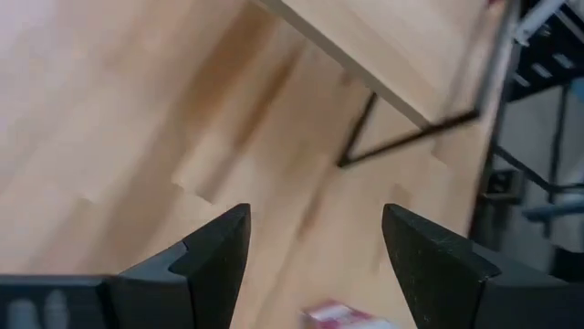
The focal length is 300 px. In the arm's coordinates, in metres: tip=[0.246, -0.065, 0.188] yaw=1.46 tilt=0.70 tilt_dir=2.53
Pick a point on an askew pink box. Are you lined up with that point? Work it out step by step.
Askew pink box: pixel (331, 315)
Where the gripper would land if lowered vertically: (226, 234)
Gap right in the picture ≈ 0.110 m
Gap up in the picture ≈ -0.082 m
Picture right, in the arm's axes = (cos(yaw), sin(yaw)) = (cos(1.46), sin(1.46)) = (0.111, 0.994)
Picture up, in the arm's axes = (-sin(yaw), cos(yaw)) = (-0.994, 0.111)
Move = gap right · picture right + gap up · picture up = 0.110 · (0.111, 0.994) + (-0.082) · (-0.994, 0.111) = (0.094, 0.100) m
Target = tip + move = (0.246, -0.065) + (0.094, 0.100) = (0.340, 0.035) m
Length of the move = √(0.094² + 0.100²) = 0.137 m
Lined up (within 0.02 m)? 0.137 ≥ 0.02, so no
